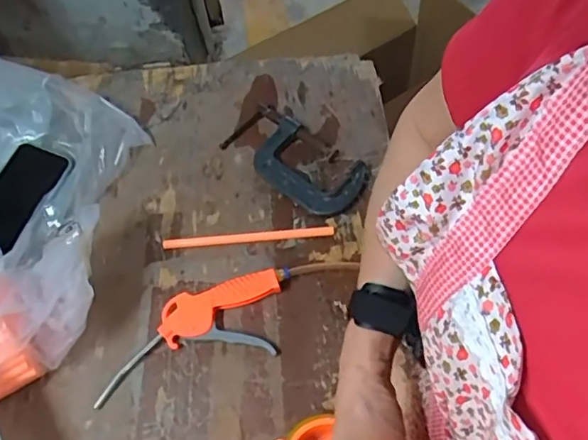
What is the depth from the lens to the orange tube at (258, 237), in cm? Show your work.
Opposite edges: (161, 244), (335, 230)
Real span parallel to the image plane ≈ 21.1 cm
Apparent span = √((335 − 161)² + (244 − 230)²) = 175 px
Focal length ≈ 570 px
Depth = focal length × real span ÷ apparent span = 570 × 21.1 ÷ 175 = 68.7 cm
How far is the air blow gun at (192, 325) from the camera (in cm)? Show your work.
Opposite edges: (94, 407), (290, 270)
Real span parallel to the image plane ≈ 26.4 cm
Apparent span = √((290 − 94)² + (407 − 270)²) = 239 px
Depth = focal length × real span ÷ apparent span = 570 × 26.4 ÷ 239 = 63.0 cm
